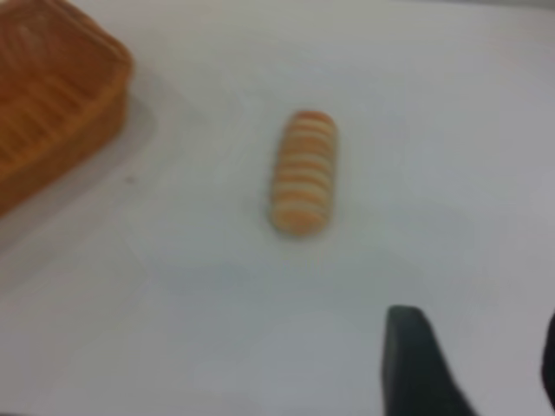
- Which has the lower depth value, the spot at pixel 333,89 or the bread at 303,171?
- the bread at 303,171
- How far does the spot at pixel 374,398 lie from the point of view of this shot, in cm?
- ~43.7 cm
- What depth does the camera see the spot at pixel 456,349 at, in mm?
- ~457 mm
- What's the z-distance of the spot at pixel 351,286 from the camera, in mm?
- ~490 mm
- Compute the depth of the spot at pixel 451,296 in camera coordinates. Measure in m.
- ~0.482 m
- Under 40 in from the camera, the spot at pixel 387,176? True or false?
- true
